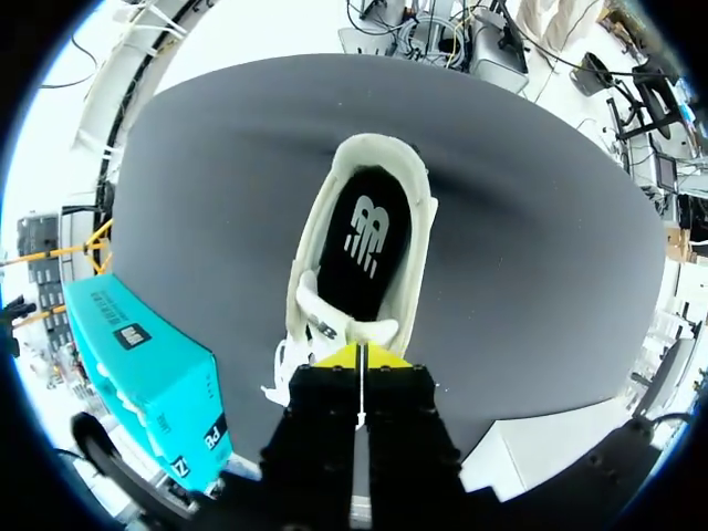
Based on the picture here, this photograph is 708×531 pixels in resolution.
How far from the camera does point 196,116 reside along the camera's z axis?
22.7 centimetres

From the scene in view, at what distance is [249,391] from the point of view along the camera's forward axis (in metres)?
0.266

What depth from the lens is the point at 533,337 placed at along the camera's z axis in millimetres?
205

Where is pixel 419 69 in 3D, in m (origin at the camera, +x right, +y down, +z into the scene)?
(0.067, -0.210, 0.185)

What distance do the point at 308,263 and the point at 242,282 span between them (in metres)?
0.155

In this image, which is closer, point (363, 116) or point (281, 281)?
point (363, 116)

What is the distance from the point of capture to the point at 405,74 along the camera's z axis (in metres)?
0.188

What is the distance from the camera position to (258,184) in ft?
0.735

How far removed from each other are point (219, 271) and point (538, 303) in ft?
1.218

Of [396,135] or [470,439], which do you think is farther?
[470,439]

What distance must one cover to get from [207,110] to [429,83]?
0.953 ft

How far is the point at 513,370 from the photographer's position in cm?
21.3

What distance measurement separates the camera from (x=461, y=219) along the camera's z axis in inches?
7.97

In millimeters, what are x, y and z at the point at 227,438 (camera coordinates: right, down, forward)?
(-250, 338, 290)

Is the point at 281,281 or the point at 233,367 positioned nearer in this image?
the point at 281,281

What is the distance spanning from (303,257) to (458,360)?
7.87 inches

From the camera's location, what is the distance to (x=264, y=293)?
0.239m

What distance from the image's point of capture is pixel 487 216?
7.81 inches

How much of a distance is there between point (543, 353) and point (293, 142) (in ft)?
1.253

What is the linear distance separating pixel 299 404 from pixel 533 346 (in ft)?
0.896

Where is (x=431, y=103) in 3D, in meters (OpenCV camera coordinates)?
(0.074, -0.160, 0.190)
